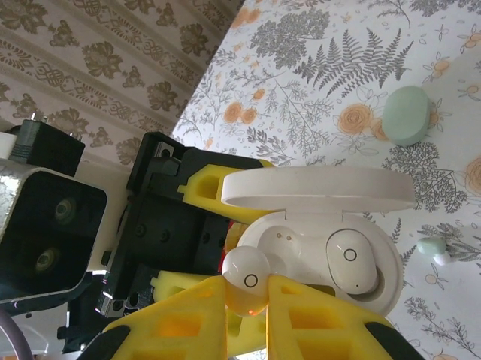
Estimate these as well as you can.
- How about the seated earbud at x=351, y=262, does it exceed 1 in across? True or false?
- False.
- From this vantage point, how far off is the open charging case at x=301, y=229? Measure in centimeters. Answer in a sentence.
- The estimated depth of the open charging case at x=301, y=229 from the camera is 10.6 cm.
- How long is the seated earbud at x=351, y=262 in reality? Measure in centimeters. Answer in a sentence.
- At its longest, the seated earbud at x=351, y=262 measures roughly 2.1 cm.
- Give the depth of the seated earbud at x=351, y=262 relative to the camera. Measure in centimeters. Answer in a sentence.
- The seated earbud at x=351, y=262 lies at roughly 9.6 cm from the camera.
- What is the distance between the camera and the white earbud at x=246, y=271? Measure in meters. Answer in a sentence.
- Seen from the camera, the white earbud at x=246, y=271 lies at a depth of 0.087 m.
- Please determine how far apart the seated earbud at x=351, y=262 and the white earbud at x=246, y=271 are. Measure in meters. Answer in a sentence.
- The Euclidean distance from the seated earbud at x=351, y=262 to the white earbud at x=246, y=271 measures 0.036 m.
